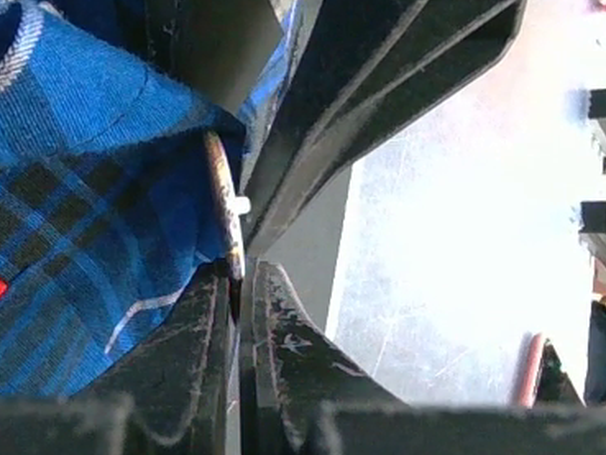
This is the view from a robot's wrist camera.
<question>What's the z-distance of the surface at (x=421, y=321) from the camera in cm? Tell me briefly.</question>
<answer>Roughly 39.4 cm from the viewpoint.</answer>
<question>Estimate depth: the brooch near (x=222, y=199). Report lengths in cm. Tell me briefly.</question>
<answer>13.8 cm from the camera.</answer>
<question>Which is the closer of the two, the surface at (x=102, y=209) or the surface at (x=64, y=53)? Tell me briefly.</question>
<answer>The surface at (x=64, y=53) is in front.</answer>
<question>What's the depth of the surface at (x=570, y=393) in this frame in cm? Tell me briefly.</question>
<answer>The camera is 59.8 cm from the surface at (x=570, y=393).</answer>
<question>Report the depth value at the surface at (x=477, y=219). Report lengths in cm. Tell me briefly.</question>
<answer>Approximately 45.6 cm.</answer>
<question>Order the surface at (x=303, y=332) and the surface at (x=547, y=105) by distance to the camera: which is closest? Tell me briefly.</question>
<answer>That's the surface at (x=303, y=332).</answer>
